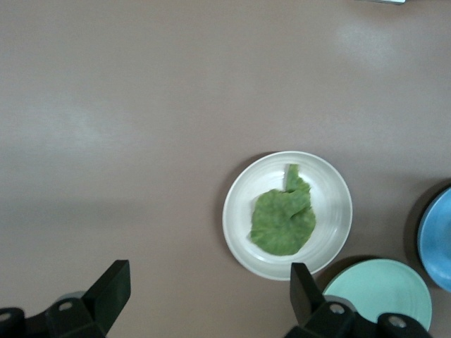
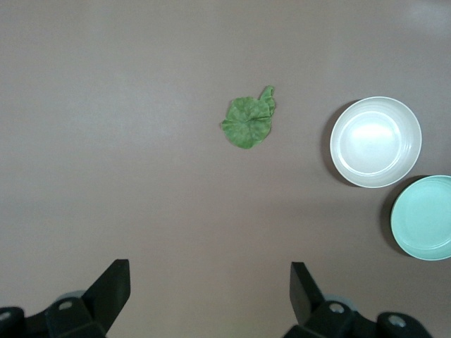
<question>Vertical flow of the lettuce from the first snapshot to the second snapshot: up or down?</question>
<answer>up</answer>
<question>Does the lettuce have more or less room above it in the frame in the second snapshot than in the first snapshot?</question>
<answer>less</answer>
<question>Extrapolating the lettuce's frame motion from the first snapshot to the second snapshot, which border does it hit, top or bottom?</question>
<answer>top</answer>
